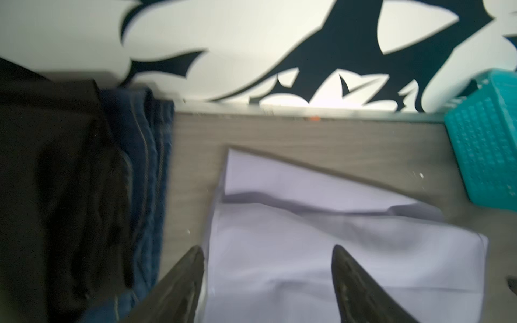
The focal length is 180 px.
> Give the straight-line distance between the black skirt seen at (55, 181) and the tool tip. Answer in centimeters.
18 cm
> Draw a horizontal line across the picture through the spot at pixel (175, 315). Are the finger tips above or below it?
above
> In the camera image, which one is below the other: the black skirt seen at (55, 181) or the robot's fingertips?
the robot's fingertips
